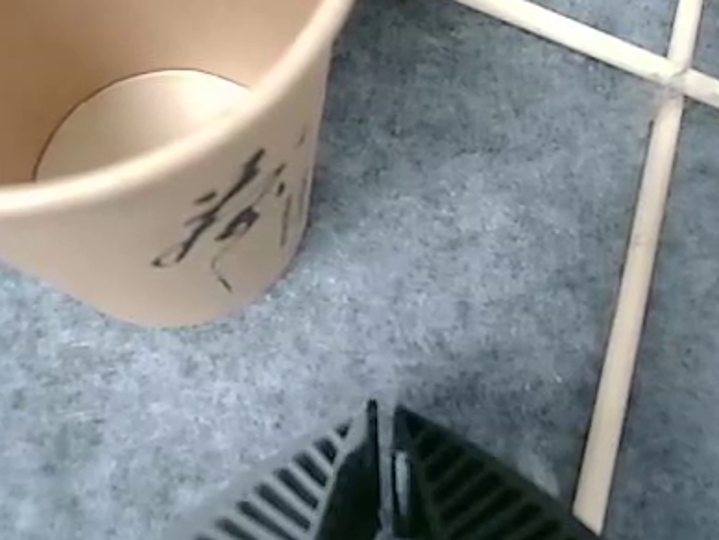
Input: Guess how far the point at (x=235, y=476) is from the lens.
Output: Estimated at 15.8 centimetres.
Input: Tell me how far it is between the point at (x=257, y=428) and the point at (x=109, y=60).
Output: The distance is about 7.8 centimetres.
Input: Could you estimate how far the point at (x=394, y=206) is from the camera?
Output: I'd say 17.4 centimetres.
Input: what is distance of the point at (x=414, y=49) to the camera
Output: The depth is 18.5 centimetres.
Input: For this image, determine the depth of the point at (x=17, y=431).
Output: Close to 16.2 centimetres.
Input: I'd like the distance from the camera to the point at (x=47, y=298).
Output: Roughly 17.0 centimetres.
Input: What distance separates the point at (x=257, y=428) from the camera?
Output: Estimated at 16.1 centimetres.
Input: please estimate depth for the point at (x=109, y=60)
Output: Approximately 17.1 centimetres.
